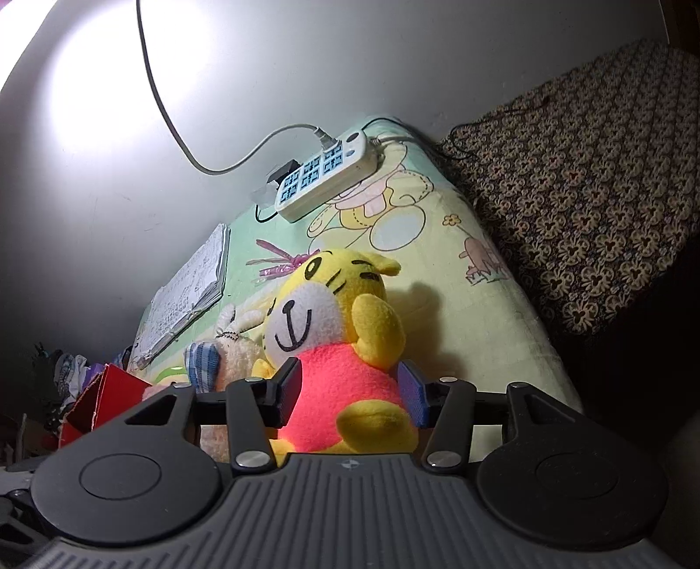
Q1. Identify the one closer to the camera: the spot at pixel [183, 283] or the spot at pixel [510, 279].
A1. The spot at pixel [510, 279].

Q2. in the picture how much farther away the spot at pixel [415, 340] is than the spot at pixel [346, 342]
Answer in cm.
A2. Approx. 4.0 cm.

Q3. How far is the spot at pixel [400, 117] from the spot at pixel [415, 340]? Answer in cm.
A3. Approx. 46.6 cm.

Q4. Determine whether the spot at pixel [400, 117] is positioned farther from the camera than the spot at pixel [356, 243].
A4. Yes.

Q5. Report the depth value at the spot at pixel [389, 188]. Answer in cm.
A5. Approx. 37.3 cm.

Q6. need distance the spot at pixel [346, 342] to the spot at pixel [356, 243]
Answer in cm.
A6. Approx. 17.2 cm.

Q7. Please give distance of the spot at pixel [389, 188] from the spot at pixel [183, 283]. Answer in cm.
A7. Approx. 46.8 cm.

